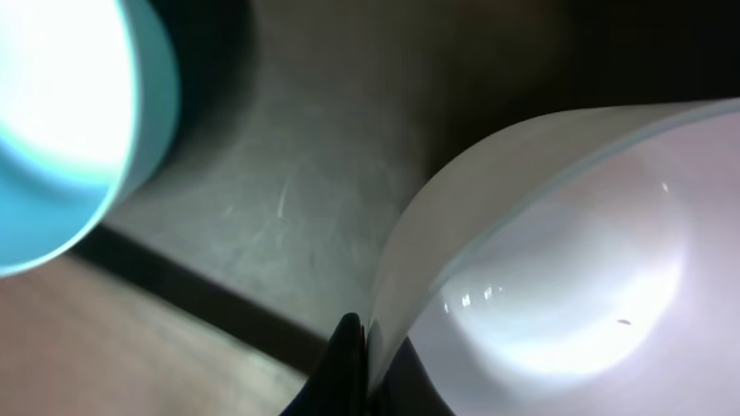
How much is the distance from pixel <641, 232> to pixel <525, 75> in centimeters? 6.7
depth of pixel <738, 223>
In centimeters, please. 10.7
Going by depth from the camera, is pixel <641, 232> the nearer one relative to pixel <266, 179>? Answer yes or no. yes
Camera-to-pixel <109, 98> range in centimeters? 15.2
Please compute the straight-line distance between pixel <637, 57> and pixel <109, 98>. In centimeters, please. 19.6
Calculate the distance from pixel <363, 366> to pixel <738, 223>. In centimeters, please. 10.4
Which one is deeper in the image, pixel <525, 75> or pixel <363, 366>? pixel <525, 75>
